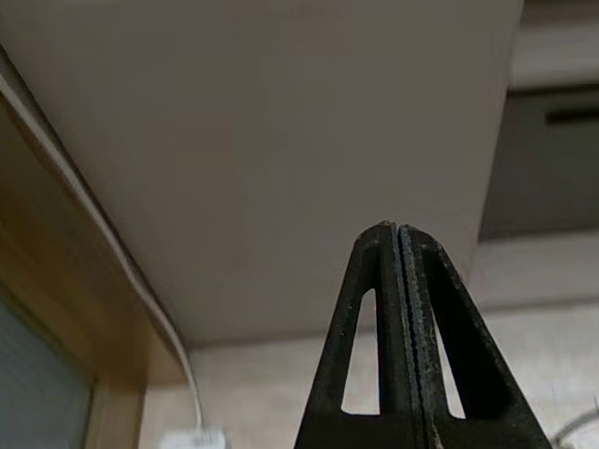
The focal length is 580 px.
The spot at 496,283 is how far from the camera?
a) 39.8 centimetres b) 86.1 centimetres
b
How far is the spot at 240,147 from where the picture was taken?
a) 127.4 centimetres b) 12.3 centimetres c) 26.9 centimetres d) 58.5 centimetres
d
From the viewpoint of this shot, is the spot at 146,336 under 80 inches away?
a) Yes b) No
a
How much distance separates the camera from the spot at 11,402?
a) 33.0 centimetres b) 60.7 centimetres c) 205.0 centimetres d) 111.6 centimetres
b
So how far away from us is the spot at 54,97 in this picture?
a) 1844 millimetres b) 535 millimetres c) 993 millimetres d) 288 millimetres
b
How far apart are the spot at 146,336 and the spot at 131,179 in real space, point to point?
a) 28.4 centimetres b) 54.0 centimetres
a
